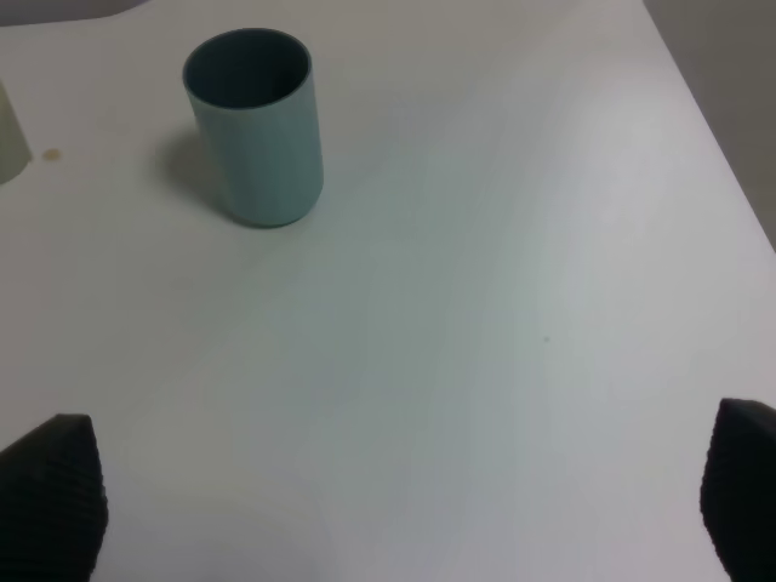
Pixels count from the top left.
What's the distance between the gripper's fingertips and the teal cup?
1. 887 millimeters 2. 358 millimeters 3. 227 millimeters 4. 563 millimeters
2.
